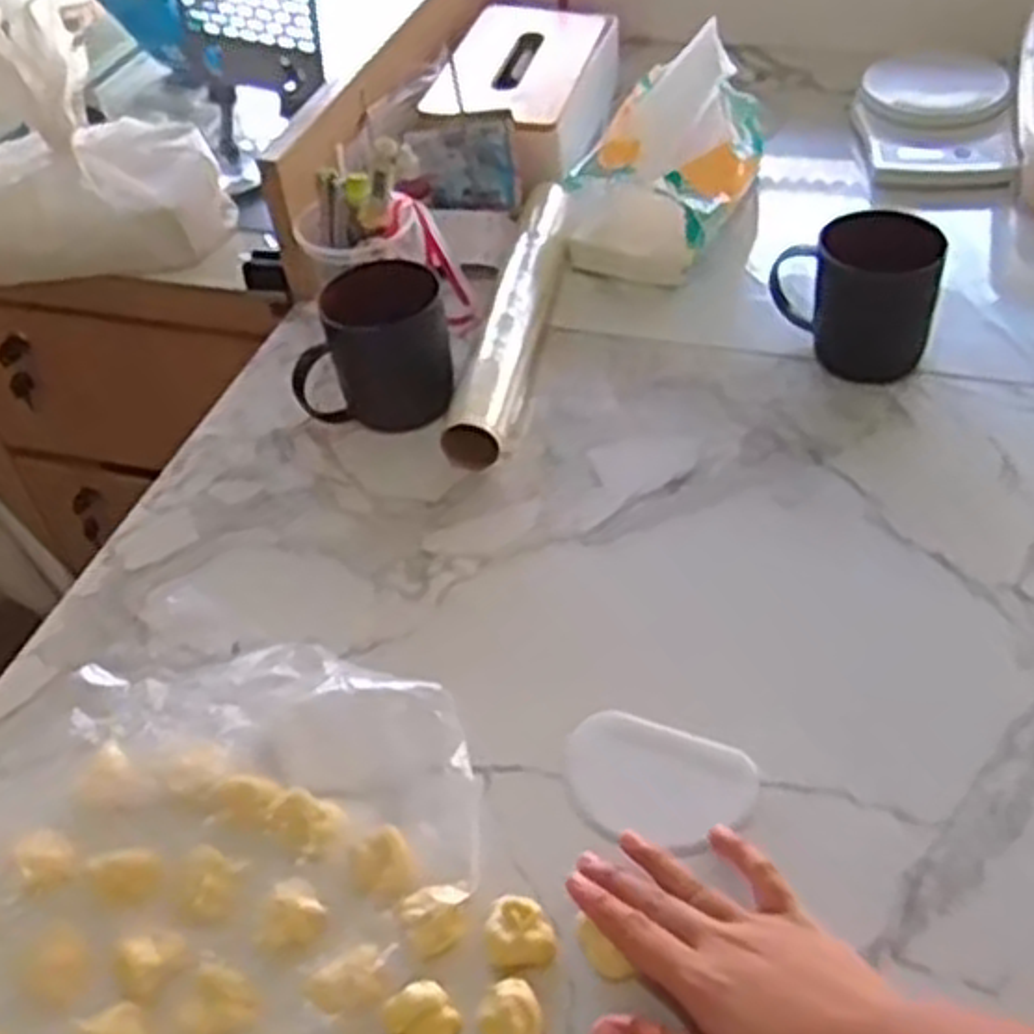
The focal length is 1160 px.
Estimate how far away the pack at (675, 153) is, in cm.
94.4
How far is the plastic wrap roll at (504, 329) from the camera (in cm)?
86.4
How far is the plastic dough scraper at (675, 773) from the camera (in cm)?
60.8
